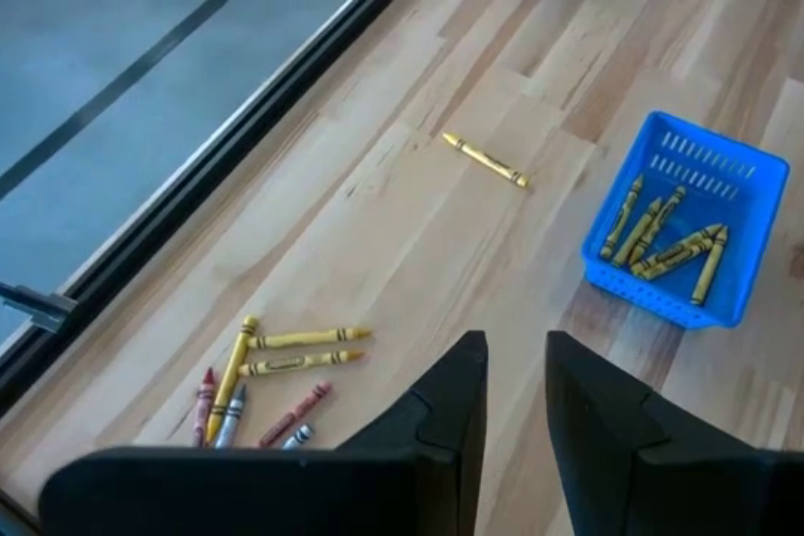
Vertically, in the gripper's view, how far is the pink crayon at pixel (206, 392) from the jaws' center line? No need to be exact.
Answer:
Down: 15 centimetres.
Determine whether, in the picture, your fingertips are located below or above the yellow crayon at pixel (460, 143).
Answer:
Below.
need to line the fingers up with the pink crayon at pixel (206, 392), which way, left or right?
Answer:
Left.
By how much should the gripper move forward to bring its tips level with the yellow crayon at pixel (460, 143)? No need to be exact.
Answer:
~36 centimetres.
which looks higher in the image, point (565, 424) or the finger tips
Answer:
The finger tips.
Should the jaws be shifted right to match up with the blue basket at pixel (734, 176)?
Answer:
Yes.
